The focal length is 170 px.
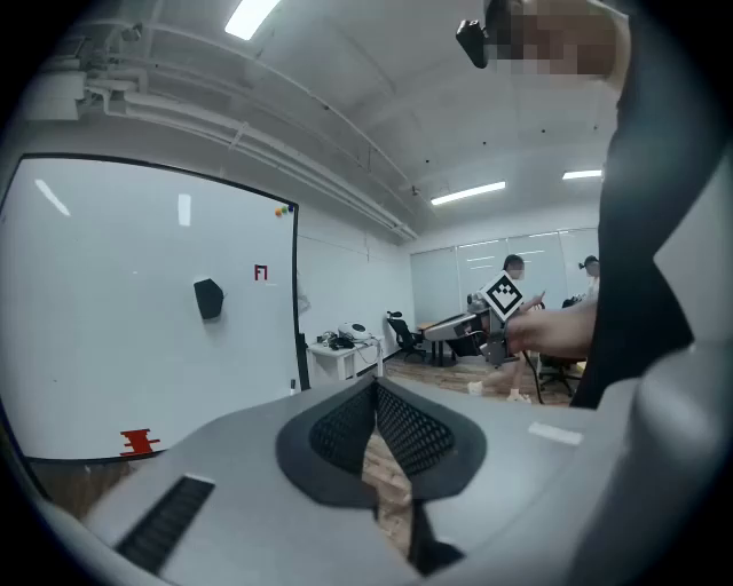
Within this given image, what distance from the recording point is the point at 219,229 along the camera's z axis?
45.6 cm

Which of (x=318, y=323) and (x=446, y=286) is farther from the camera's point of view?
(x=446, y=286)

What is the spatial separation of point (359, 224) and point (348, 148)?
4.341 ft

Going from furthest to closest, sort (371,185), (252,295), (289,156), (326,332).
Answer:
(371,185), (326,332), (289,156), (252,295)

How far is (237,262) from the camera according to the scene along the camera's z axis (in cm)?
51.0

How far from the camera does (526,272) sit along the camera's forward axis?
8.462ft

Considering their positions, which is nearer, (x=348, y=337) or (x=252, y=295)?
(x=252, y=295)

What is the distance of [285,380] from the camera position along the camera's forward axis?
1.997ft

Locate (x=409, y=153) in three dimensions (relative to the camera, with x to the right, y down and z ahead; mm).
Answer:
(625, -2112, 2185)

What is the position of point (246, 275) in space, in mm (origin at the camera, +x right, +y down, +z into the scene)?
(-428, -60, 535)

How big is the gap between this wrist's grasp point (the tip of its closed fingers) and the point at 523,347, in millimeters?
310

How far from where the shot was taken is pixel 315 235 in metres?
2.364

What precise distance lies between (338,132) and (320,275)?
201.1cm

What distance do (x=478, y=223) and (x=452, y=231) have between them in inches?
22.29

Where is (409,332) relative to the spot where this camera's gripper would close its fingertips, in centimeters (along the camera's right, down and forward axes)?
(80.0, 74.2, 319.5)

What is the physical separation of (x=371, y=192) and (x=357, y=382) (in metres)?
3.343

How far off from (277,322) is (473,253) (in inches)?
147.99

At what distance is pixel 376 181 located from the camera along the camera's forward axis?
254.9 cm

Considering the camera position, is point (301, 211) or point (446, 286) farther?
point (446, 286)

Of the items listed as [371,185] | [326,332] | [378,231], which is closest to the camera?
[326,332]

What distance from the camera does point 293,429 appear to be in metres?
0.054

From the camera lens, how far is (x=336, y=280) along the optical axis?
258.0 cm

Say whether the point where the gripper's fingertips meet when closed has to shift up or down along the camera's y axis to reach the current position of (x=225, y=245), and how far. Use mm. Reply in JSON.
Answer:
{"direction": "up", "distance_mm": 211}

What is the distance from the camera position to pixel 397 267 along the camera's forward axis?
13.179ft

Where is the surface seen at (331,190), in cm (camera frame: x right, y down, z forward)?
(-48.7, -134.9, 207.0)

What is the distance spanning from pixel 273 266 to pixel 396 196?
9.943 feet

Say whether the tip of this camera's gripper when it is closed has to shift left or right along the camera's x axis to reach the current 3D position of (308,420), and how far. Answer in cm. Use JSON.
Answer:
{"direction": "left", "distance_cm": 3.3}
